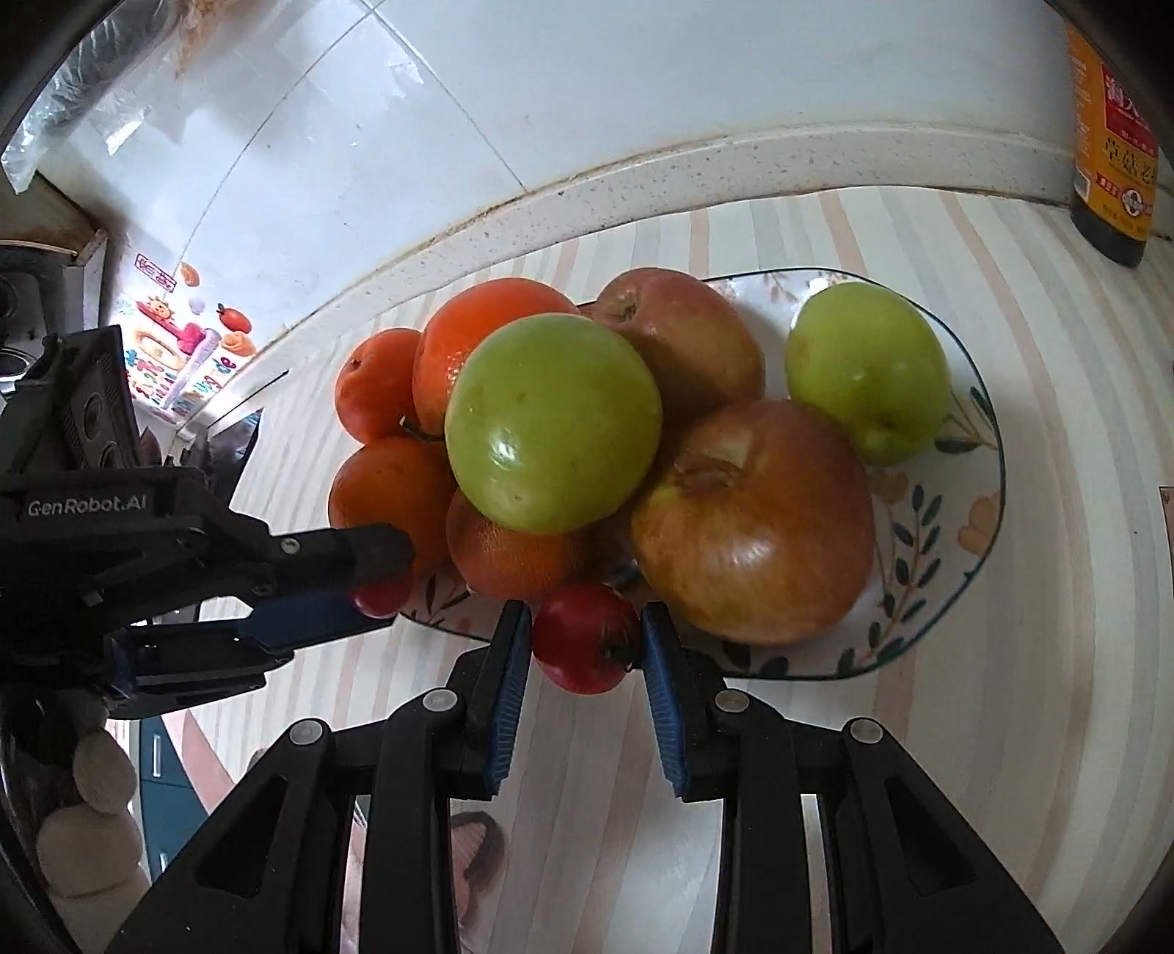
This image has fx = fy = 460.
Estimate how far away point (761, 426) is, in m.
0.102
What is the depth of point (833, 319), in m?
0.110
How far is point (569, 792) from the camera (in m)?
0.145
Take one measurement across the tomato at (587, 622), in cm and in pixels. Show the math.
Physical size ≈ 3.0 cm
Opposite edges: (587, 583), (587, 695)
Size in the image = 695 − 583 = 112 px
